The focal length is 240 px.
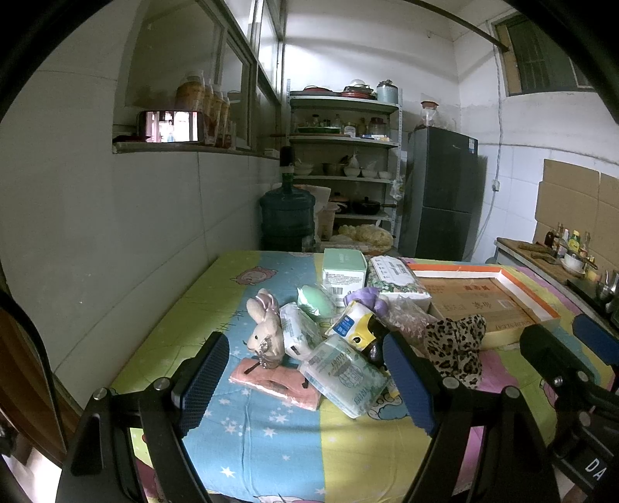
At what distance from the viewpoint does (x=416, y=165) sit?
183.7 centimetres

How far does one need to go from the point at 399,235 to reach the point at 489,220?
3.164ft

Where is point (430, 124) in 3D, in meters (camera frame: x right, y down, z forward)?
(1.188, -1.405, 1.758)

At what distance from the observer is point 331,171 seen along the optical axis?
1.981 metres

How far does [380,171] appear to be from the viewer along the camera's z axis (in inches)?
82.48

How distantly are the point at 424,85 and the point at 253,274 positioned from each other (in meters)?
2.769

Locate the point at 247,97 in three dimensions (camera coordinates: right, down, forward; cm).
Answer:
(-31.6, -91.1, 98.3)

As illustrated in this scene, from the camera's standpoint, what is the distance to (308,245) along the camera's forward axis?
3.681ft

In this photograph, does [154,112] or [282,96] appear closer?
[154,112]

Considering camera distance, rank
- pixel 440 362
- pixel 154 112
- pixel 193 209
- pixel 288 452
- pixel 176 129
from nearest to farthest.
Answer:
pixel 288 452 → pixel 440 362 → pixel 154 112 → pixel 176 129 → pixel 193 209

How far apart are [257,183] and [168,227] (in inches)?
28.40

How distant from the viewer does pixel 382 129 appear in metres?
1.903

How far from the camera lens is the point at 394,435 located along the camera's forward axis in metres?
0.176

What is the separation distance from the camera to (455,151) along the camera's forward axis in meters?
1.556

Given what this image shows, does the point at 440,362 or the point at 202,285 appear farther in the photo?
the point at 202,285

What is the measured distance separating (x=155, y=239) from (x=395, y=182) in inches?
78.16

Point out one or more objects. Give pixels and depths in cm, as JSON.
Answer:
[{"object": "pink cloth", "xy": [277, 383], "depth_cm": 21.9}, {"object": "flowered tissue pack", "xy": [399, 279], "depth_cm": 32.6}, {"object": "green sponge", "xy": [315, 302], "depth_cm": 32.5}, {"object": "mint-green carton", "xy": [344, 267], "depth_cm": 34.5}, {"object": "beige plush rabbit", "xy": [263, 329], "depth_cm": 25.5}, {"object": "leopard-print cloth", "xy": [457, 348], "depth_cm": 21.6}]

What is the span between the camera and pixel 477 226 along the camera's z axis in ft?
6.266
